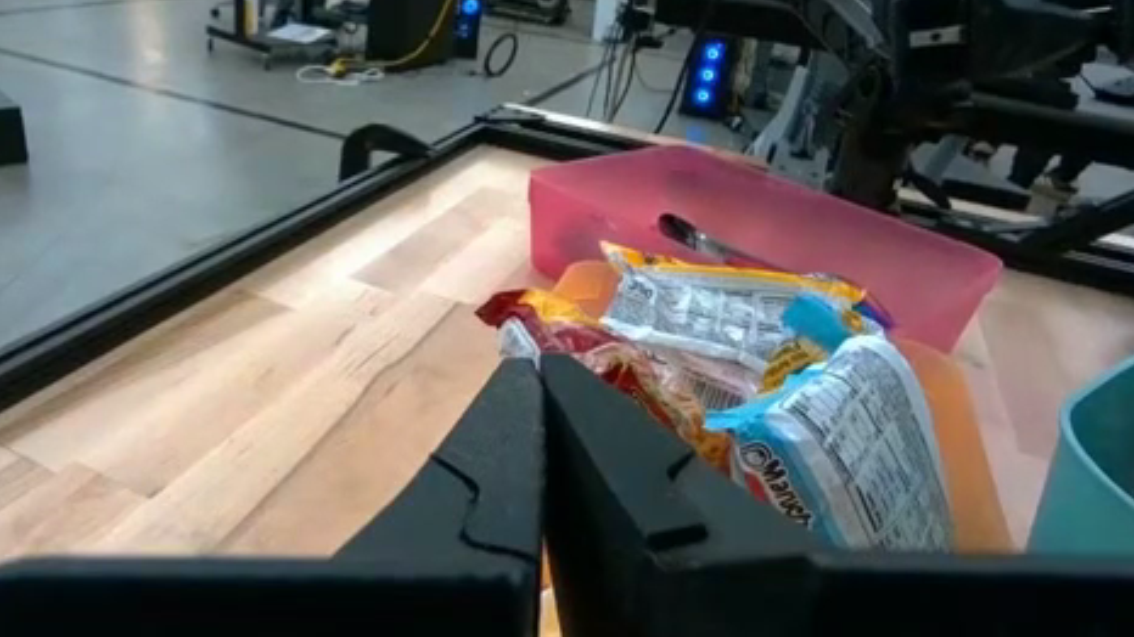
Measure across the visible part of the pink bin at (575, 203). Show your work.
True size ≈ 29.5 cm
Edges: (528, 194), (994, 283)
Size in the image = √((994 - 528)² + (283 - 194)²) = 474 px
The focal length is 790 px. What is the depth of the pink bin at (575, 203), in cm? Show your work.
Depth = focal length · true size / size in the image = 790 · 29.5 / 474 = 49.2 cm
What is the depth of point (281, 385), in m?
0.409
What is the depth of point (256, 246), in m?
0.527
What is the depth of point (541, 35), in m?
5.067
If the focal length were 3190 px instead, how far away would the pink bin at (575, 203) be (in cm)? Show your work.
Depth = focal length · true size / size in the image = 3190 · 29.5 / 474 = 198.5 cm
